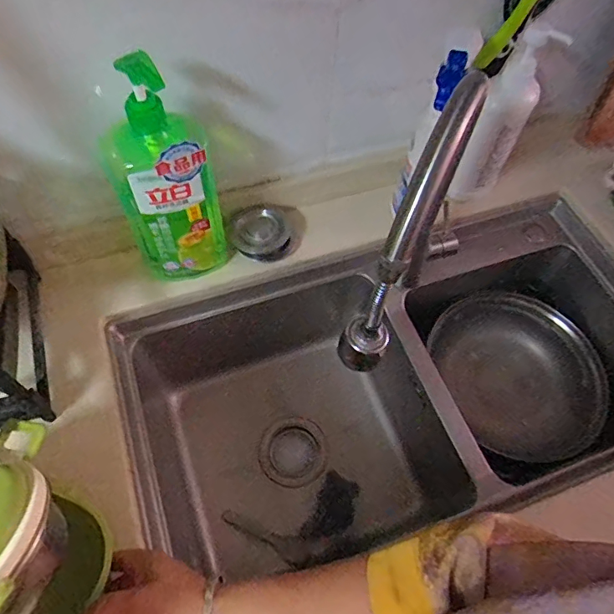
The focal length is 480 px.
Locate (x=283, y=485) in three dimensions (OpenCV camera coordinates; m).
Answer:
(-0.036, 0.276, 0.742)

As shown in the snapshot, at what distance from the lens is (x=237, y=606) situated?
14.58 inches

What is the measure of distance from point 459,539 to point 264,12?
53.8 cm

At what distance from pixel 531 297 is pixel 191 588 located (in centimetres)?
69.7

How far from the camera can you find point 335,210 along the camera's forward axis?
0.72 meters

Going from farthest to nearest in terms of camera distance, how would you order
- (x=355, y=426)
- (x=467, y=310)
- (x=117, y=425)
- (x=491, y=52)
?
(x=467, y=310), (x=355, y=426), (x=491, y=52), (x=117, y=425)

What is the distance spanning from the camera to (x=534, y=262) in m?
0.80

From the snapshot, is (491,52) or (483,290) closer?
(491,52)

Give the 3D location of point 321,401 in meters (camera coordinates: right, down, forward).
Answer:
(0.025, 0.159, 0.809)

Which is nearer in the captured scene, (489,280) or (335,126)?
(335,126)

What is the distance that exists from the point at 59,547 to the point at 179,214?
1.118 feet

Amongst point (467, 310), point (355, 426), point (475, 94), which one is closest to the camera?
point (475, 94)

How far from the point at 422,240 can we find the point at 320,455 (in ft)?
1.22

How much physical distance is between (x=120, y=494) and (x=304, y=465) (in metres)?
0.31

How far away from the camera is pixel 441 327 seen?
889 mm

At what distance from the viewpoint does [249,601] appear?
370 mm

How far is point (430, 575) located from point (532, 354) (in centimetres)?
56.7

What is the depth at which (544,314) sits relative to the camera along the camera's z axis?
82.0cm

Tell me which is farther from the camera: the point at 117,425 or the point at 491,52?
the point at 491,52

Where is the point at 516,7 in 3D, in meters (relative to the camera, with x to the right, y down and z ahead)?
(0.256, -0.366, 0.586)

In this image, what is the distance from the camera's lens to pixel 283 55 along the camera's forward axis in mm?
544

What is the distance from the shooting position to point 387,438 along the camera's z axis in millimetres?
768

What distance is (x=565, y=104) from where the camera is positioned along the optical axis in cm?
86.6
